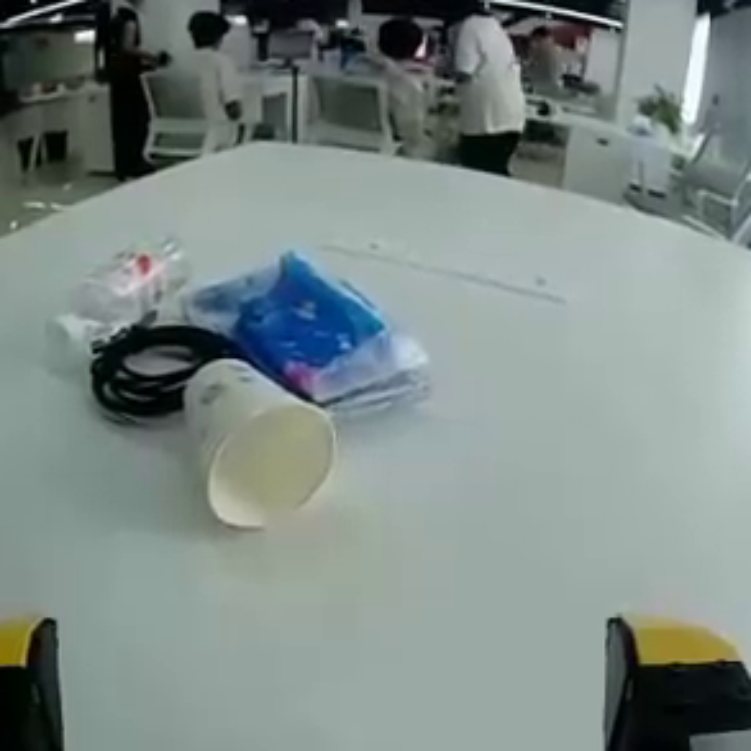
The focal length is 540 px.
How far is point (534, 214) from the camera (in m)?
0.807
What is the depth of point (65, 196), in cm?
350.7
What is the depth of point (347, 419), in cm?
36.2
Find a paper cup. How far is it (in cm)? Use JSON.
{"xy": [265, 447], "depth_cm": 26.5}
